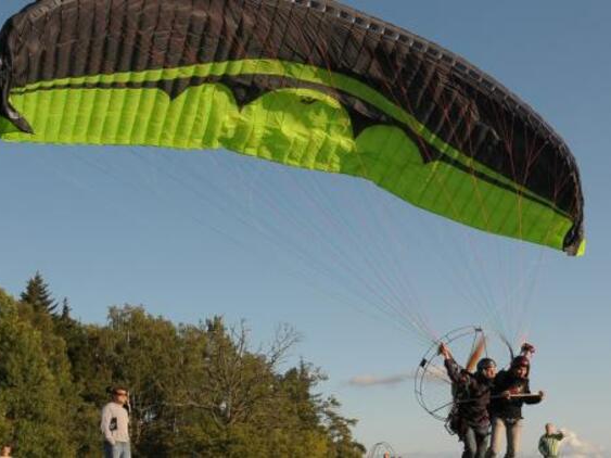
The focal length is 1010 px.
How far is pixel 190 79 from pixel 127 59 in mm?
895

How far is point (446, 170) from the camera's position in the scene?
1409 centimetres

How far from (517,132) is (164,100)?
4.79 meters

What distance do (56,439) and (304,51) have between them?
31.9 meters

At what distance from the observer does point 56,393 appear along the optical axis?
143 ft

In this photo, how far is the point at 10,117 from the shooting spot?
11160 millimetres

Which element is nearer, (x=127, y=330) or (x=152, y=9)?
(x=152, y=9)

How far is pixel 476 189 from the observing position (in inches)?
554

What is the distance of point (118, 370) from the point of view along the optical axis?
5809 centimetres

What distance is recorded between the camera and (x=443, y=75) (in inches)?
532

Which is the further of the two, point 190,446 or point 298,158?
point 190,446

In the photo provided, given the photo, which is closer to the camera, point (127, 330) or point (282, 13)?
point (282, 13)

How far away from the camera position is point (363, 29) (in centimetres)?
1328

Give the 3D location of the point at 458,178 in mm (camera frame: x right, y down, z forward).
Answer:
(2148, -708, 14116)

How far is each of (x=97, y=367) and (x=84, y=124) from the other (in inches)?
1885

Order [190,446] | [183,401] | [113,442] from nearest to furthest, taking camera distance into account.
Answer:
1. [113,442]
2. [190,446]
3. [183,401]

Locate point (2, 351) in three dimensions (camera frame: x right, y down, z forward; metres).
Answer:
(-12.05, 4.86, 40.19)

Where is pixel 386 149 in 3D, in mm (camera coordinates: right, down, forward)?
(1129, -1106, 13960)

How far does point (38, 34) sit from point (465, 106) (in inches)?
224

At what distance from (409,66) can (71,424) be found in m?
39.0

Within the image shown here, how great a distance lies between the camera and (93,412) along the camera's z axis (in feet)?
170

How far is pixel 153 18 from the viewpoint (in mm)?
12250

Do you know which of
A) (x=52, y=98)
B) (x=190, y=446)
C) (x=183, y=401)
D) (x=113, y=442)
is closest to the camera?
(x=113, y=442)
